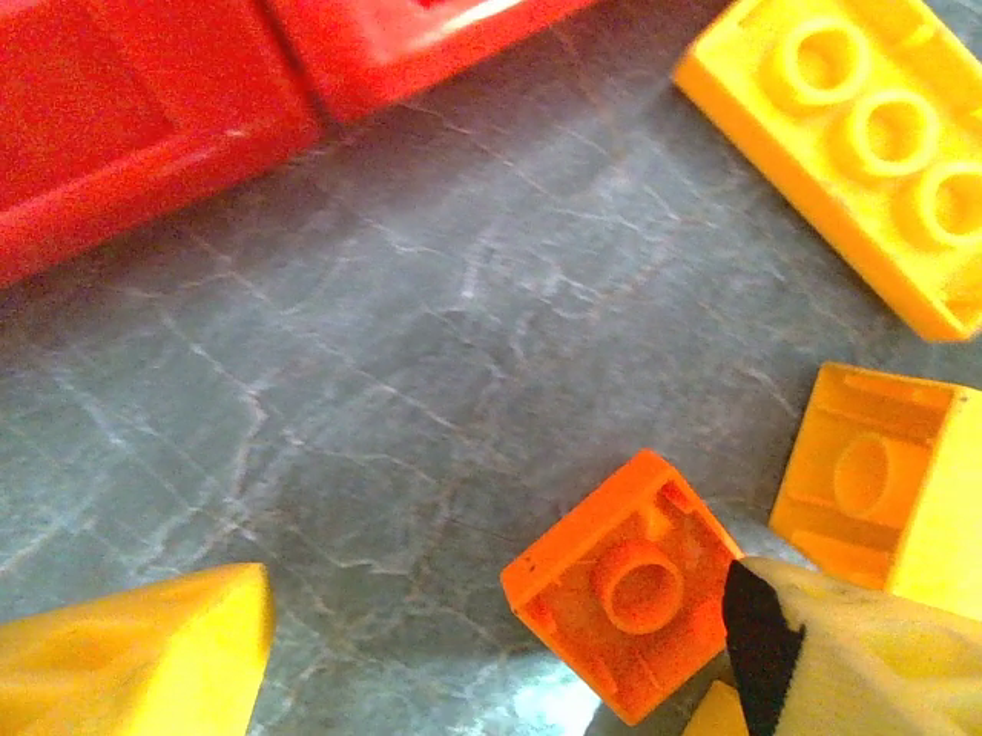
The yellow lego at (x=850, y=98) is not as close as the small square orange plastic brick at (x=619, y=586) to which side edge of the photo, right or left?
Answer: left
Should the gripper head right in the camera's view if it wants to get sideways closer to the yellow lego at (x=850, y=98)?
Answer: yes
